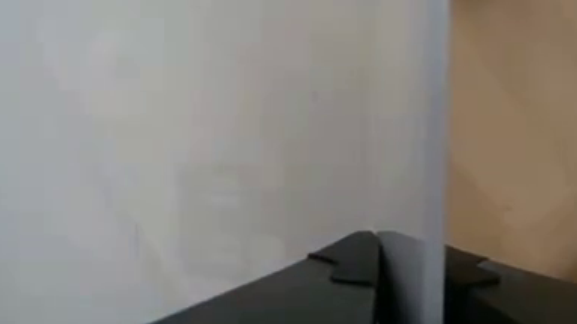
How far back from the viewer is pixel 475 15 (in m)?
0.243

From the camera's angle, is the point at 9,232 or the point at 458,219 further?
the point at 458,219

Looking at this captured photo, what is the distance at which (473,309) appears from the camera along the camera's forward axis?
0.060m

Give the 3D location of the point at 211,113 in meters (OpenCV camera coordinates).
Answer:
(-0.033, -0.021, 0.218)

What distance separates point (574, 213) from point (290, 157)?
6.88 inches

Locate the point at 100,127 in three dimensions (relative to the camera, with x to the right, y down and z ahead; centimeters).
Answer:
(-8.2, -1.5, 22.3)

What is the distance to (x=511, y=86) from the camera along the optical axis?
9.85 inches

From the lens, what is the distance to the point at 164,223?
0.731ft

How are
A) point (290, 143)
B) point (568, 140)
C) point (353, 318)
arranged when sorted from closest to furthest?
1. point (353, 318)
2. point (290, 143)
3. point (568, 140)

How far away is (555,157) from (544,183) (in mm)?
16

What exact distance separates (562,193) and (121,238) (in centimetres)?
23.4

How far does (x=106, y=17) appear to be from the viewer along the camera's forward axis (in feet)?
0.717

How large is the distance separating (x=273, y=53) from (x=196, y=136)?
49 mm

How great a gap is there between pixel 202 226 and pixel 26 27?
0.114 m

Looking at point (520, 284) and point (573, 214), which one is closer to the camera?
point (520, 284)

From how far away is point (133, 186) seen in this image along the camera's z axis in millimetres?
224

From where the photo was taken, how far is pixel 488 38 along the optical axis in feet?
0.805

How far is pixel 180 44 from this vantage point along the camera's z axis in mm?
217

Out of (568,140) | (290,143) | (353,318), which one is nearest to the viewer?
(353,318)

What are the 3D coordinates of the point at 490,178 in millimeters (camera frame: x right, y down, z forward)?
(116, 9, 268)

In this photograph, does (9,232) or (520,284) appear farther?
(9,232)

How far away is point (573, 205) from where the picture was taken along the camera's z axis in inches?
10.39

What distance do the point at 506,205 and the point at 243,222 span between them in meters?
0.155
